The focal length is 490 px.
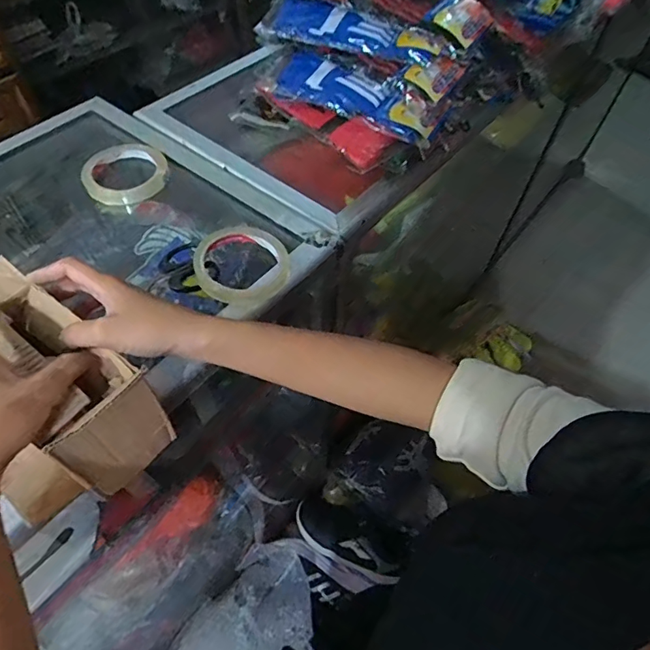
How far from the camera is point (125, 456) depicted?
1.279ft

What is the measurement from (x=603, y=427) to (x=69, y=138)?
1.825 metres

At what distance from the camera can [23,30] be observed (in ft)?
5.122

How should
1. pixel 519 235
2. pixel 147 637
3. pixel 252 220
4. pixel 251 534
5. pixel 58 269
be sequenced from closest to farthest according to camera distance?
1. pixel 58 269
2. pixel 252 220
3. pixel 147 637
4. pixel 251 534
5. pixel 519 235

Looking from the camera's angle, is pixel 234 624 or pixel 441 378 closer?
pixel 441 378

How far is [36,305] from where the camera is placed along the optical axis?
0.392 m

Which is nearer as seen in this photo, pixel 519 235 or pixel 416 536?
pixel 416 536

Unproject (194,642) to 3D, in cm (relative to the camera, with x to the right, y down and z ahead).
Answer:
(-22.7, 55.3, 85.1)

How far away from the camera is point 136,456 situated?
403 millimetres

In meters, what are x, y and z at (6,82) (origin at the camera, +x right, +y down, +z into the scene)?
(-0.935, -0.711, 1.434)

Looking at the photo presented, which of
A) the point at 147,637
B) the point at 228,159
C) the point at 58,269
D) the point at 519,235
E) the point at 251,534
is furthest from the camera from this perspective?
the point at 519,235

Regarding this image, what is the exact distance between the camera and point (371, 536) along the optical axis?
1.026 metres

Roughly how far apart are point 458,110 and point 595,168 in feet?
7.257

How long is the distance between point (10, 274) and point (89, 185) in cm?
21.6

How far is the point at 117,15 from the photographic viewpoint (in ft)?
5.783

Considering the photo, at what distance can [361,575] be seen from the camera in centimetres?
101.6

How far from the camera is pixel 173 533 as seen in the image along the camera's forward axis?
67.7cm

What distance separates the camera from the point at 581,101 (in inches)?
72.01

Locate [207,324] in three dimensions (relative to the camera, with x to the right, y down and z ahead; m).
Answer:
(-0.089, 0.000, 0.371)

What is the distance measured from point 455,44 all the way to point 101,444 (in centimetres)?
57.4

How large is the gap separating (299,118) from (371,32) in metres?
0.133

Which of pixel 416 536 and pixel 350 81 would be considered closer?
pixel 350 81

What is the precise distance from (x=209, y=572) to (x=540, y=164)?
1992 mm
